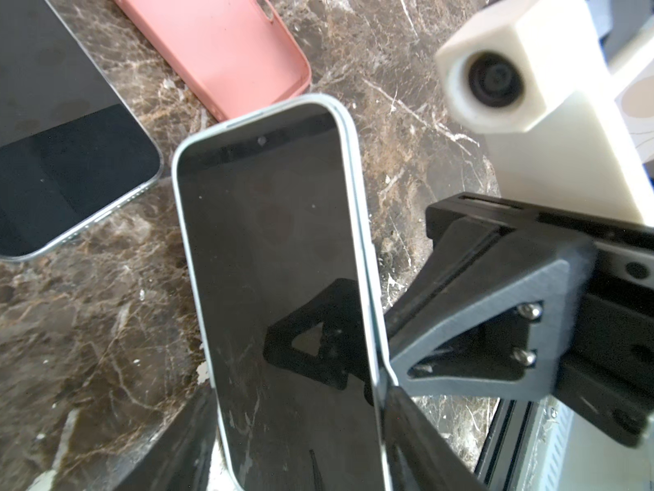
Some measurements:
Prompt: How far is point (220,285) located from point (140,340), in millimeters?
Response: 46 millimeters

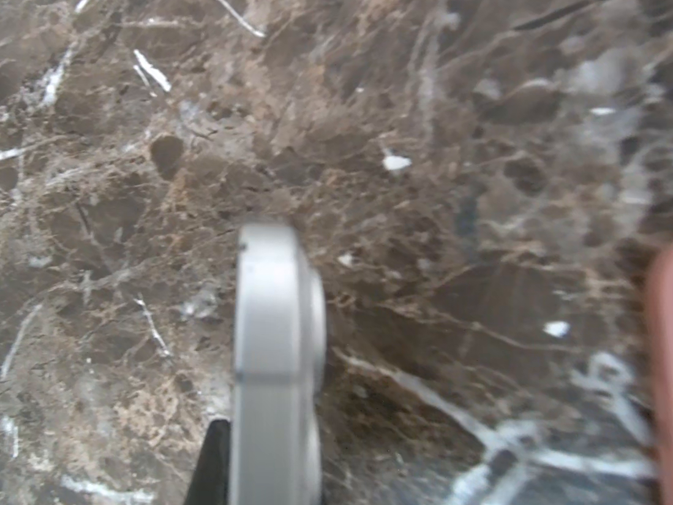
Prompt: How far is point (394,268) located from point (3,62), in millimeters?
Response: 213 millimeters

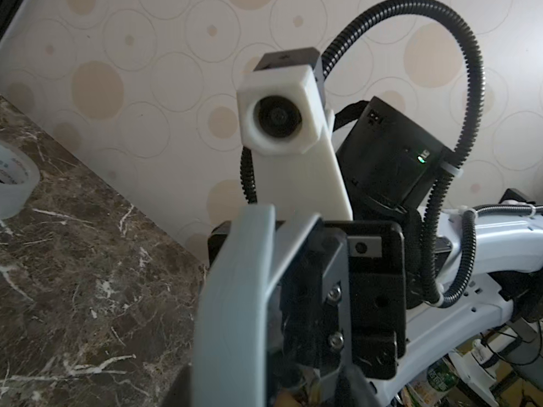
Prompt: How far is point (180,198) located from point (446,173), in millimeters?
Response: 591 millimeters

